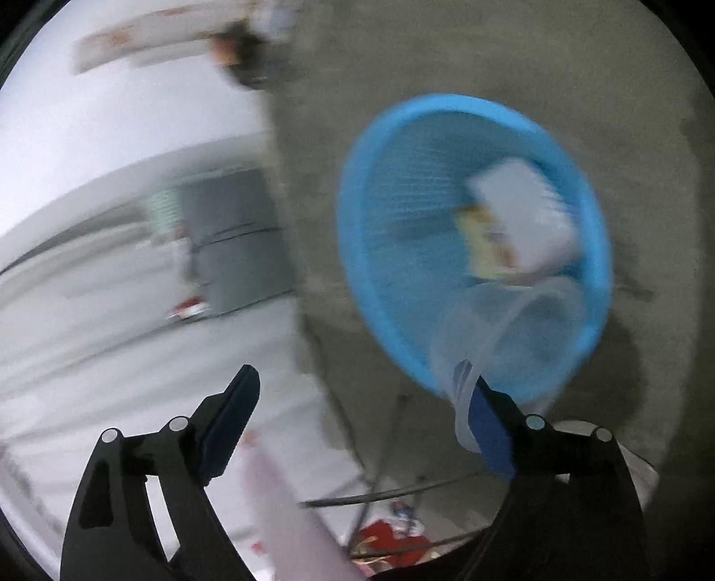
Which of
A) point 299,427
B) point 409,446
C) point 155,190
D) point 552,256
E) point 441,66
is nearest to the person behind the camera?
point 552,256

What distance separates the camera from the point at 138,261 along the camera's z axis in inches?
40.02

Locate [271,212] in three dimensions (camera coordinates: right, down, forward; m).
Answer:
(-0.341, -0.346, 1.064)

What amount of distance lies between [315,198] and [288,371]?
0.829 m

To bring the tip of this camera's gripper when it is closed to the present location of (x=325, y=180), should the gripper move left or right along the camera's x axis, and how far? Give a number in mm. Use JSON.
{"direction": "left", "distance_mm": 79}

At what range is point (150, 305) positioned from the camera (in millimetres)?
1038

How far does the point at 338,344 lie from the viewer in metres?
0.981

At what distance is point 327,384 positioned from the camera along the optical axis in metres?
1.304

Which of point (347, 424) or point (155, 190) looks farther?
point (347, 424)

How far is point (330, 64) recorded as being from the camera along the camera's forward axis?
1.581ft

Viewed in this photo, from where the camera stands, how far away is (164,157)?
2.527 ft

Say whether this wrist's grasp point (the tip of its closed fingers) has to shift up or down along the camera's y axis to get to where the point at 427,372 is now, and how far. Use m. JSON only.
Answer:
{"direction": "down", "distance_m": 0.036}

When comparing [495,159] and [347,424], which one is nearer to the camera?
[495,159]

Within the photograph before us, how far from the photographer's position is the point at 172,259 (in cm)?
110.1

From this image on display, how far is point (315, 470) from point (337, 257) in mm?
1198

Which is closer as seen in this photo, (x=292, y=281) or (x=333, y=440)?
(x=292, y=281)

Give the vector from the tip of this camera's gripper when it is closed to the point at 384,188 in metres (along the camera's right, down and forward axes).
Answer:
(0.029, -0.145, 0.132)

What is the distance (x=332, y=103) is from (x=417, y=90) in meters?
0.276

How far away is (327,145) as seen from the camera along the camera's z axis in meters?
0.618

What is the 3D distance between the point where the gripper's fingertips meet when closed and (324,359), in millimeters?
1098

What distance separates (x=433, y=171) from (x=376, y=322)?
6.79 inches

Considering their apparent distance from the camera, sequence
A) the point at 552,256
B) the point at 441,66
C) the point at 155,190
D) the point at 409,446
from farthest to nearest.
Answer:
the point at 155,190 > the point at 409,446 > the point at 441,66 > the point at 552,256

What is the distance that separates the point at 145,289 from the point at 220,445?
1347mm

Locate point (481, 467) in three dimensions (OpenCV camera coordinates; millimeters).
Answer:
(299, 404, 506)

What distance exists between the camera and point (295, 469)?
123.3 centimetres

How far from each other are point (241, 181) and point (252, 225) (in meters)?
0.209

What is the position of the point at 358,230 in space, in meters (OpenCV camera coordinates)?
(0.004, -0.068, 0.280)
